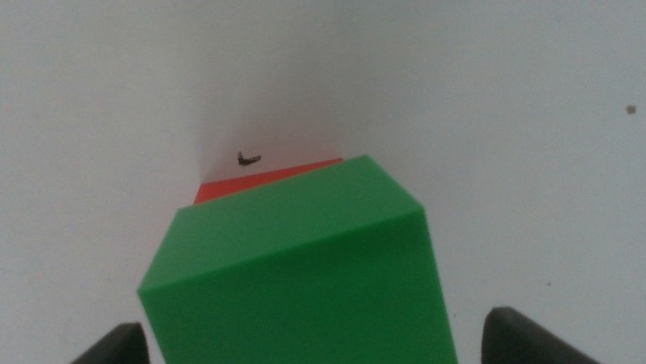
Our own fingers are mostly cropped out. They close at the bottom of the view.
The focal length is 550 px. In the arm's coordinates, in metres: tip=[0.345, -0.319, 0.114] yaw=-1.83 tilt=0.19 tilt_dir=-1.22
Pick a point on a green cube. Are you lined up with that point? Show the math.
Green cube: pixel (291, 289)
Spot straight below the gripper: (321, 361)
Gap right in the picture ≈ -0.006 m
Gap up in the picture ≈ 0.018 m
Picture right, in the arm's axes = (cos(yaw), sin(yaw)) = (cos(-1.83), sin(-1.83)) = (-0.256, -0.967)
Picture up, in the arm's axes = (-sin(yaw), cos(yaw)) = (0.967, -0.256)
Move = gap right × picture right + gap up × picture up = -0.006 × (-0.256, -0.967) + 0.018 × (0.967, -0.256) = (0.019, 0.001) m
New position = tip + move = (0.345, -0.319) + (0.019, 0.001) = (0.364, -0.318) m
Length of the move = √(0.019² + 0.001²) = 0.019 m
Lined up (within 0.02 m)? 0.019 < 0.02, so yes
